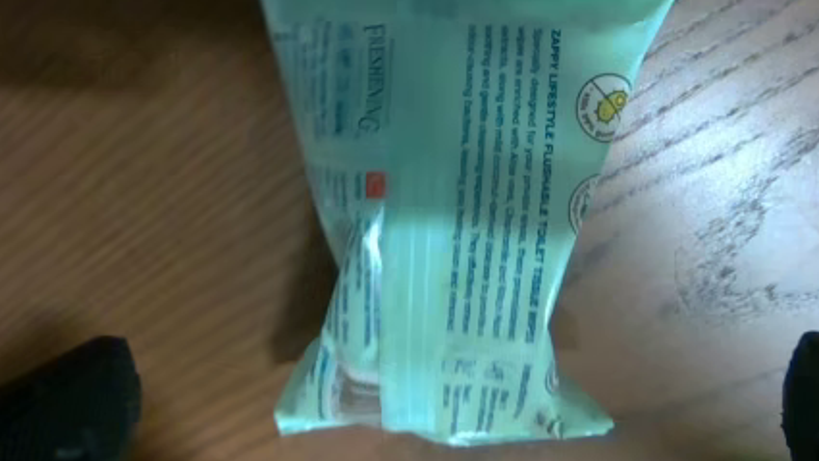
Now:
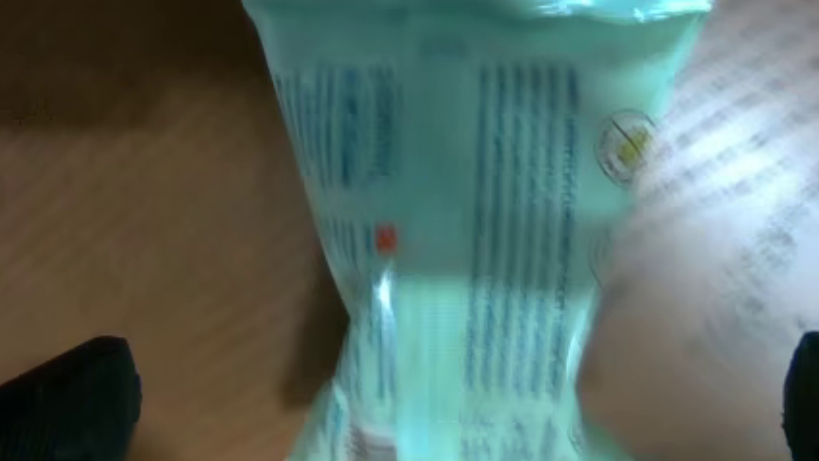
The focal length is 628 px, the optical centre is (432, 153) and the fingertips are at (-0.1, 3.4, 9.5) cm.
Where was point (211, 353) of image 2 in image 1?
[204, 305]
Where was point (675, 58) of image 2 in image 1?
[652, 24]
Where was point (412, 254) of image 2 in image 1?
[400, 201]
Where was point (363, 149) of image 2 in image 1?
[356, 100]
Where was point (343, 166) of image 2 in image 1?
[337, 116]
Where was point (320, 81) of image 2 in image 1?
[317, 36]
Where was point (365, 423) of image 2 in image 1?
[351, 368]
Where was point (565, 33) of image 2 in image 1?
out of view
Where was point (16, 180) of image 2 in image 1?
[20, 129]
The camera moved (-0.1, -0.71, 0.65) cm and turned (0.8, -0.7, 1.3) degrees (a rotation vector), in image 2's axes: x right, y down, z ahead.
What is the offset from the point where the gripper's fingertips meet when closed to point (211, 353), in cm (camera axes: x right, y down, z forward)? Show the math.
In image 1: (204, 305)
Lens distortion: small
Without the rotation = (204, 305) rotated by (-0.8, 0.7, -1.3) degrees = (215, 319)
Parallax in y = 319 - 353 = -34 px
Pixels from centre = 319 - 153 = 166 px
Depth = (focal length · move down - pixels from centre · move ahead) / parallax = (628 · (-0.71) - 166 · 0.65) / (-34) = (-445.88 - 107.9) / (-34) = -553.78 / (-34) = 16.3 cm
Right of the camera = (x - centre x) · depth / focal length = (211 - 432) · 16.3 / 628 = -5.7 cm
Down from the camera = (y - centre y) · depth / focal length = (353 - 153) · 16.3 / 628 = 5.2 cm
Offset = (right, down, depth) - fingertips = (-5.7, 5.2, 16.3) - (-0.1, 3.4, 9.5) = (-5.6, 1.8, 6.8) cm
Between the fingers? no
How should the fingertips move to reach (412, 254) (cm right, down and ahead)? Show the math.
In image 1: (400, 201)
Lens distortion: small
Without the rotation = (400, 201) rotated by (-0.8, 0.7, -1.3) degrees = (409, 210)
Parallax in y = 210 - 254 = -44 px
Pixels from centre = 210 - 153 = 57 px
Depth = (focal length · move down - pixels from centre · move ahead) / parallax = (628 · (-0.71) - 57 · 0.65) / (-44) = (-445.88 - 37.05) / (-44) = -482.93 / (-44) = 11.0 cm
Right of the camera = (x - centre x) · depth / focal length = (412 - 432) · 11.0 / 628 = -0.4 cm
Down from the camera = (y - centre y) · depth / focal length = (254 - 153) · 11.0 / 628 = 1.8 cm
Offset = (right, down, depth) - fingertips = (-0.4, 1.8, 11.0) - (-0.1, 3.4, 9.5) = (-0.3, -1.6, 1.5) cm
Between the fingers? no
